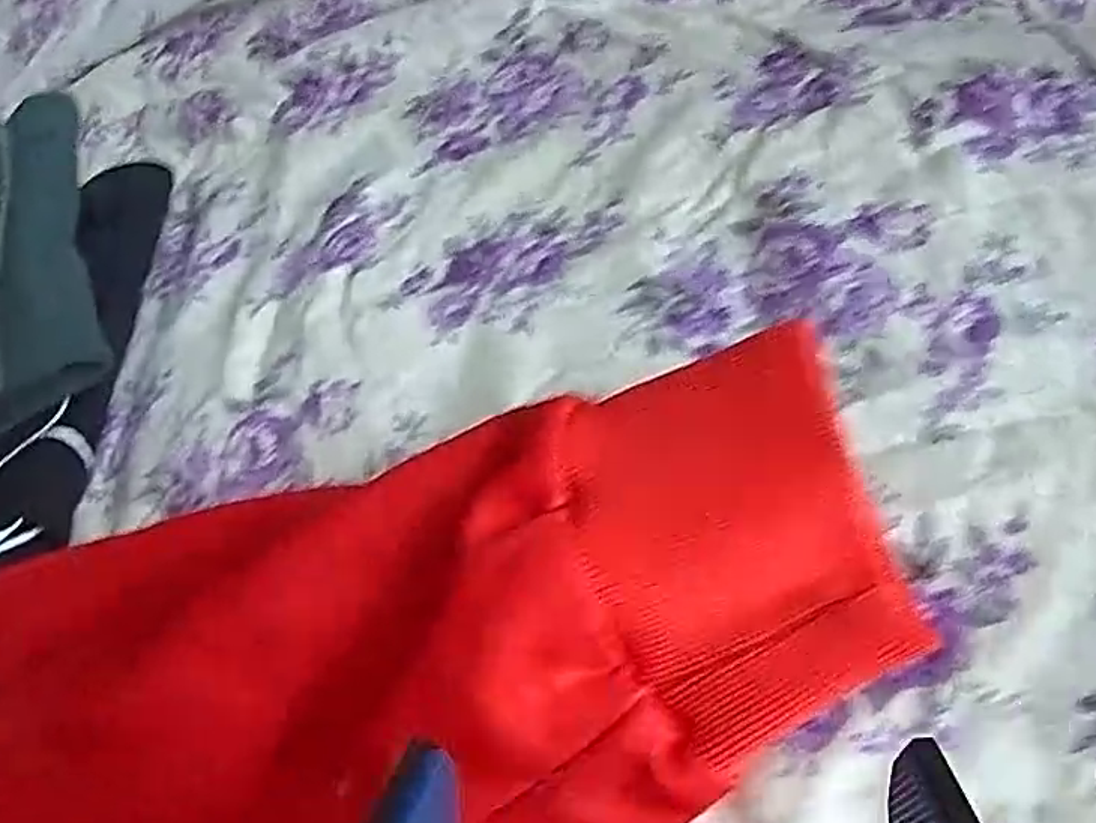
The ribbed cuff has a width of 0.052 m.
